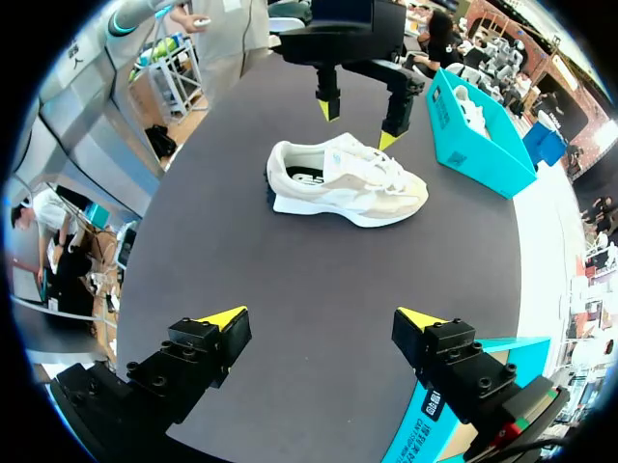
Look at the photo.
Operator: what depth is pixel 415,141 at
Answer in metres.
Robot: Approximately 0.446 m.
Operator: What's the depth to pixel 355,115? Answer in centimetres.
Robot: That's 45.6 cm.
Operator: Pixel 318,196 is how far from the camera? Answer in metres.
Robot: 0.295 m from the camera.
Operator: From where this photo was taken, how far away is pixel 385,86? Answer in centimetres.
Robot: Maybe 52.8 cm.
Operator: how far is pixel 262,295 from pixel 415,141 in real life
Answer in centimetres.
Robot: Estimated: 50.1 cm.
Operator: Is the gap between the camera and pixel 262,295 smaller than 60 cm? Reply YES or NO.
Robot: YES
